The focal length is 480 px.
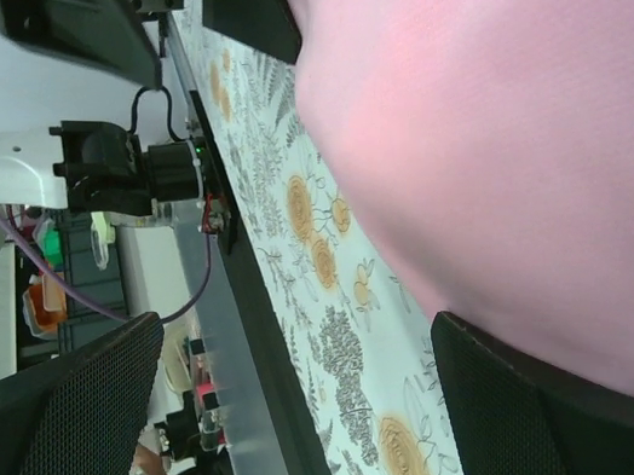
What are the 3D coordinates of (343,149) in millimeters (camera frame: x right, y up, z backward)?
(8, 28, -153)

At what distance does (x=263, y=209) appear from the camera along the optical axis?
0.35 m

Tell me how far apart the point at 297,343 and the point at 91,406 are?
23.8 cm

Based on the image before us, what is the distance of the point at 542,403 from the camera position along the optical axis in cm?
8.1

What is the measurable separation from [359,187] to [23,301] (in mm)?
2990

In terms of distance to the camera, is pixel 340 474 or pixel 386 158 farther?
pixel 340 474

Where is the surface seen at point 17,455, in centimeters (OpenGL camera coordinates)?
(-4.7, -3.4, -7.1)

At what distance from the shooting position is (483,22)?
0.10 m

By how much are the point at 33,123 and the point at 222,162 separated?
0.41m

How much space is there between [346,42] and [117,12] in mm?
89

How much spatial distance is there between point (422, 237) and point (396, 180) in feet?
0.06

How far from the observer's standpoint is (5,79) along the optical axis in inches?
25.10

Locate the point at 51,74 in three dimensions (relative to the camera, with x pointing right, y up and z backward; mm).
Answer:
(-374, 230, -661)

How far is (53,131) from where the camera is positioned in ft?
1.43

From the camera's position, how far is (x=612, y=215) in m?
0.09

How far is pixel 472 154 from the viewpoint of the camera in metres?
0.11

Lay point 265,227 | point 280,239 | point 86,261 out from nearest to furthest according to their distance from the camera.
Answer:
point 280,239, point 265,227, point 86,261

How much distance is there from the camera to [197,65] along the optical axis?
1.639 feet

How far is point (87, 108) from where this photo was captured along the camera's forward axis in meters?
0.72

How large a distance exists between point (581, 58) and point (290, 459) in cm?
38.4

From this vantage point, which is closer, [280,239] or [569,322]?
[569,322]

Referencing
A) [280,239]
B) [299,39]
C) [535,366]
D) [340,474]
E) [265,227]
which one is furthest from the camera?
[265,227]

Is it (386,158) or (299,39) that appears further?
(299,39)
